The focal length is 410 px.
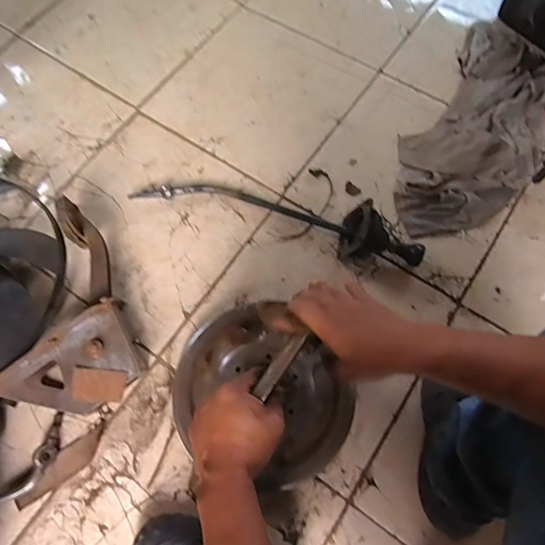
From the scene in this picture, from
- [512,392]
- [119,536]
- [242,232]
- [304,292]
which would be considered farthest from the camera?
[242,232]

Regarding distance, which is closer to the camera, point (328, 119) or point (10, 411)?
point (10, 411)

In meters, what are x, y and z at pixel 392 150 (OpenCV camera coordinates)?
(0.253, -0.257, 0.872)

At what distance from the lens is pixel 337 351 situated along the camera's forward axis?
1.376ft

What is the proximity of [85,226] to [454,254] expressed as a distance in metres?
0.69

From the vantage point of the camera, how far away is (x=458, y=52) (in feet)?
3.06

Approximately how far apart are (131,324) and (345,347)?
0.48 m

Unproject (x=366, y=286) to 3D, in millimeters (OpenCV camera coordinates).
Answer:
(177, 26, 775)

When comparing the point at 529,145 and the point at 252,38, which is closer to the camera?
the point at 529,145

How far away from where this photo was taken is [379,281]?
2.578 ft

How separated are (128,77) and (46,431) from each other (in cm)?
75.3

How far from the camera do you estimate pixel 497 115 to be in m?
0.84

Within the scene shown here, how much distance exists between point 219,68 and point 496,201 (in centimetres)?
66.2

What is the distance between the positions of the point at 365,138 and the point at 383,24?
0.31m

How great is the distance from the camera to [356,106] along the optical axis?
908 mm

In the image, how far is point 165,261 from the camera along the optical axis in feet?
2.64

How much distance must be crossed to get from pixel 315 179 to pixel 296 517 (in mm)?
616

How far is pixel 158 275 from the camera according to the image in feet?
2.62

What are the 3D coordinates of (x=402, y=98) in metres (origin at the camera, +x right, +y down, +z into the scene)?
(0.290, -0.387, 0.917)

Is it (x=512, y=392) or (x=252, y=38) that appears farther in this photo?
(x=252, y=38)

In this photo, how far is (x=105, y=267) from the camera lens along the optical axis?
2.411ft

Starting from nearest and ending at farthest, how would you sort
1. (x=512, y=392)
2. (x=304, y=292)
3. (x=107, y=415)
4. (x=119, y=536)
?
(x=512, y=392)
(x=304, y=292)
(x=119, y=536)
(x=107, y=415)

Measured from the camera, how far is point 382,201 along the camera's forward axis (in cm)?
83.6
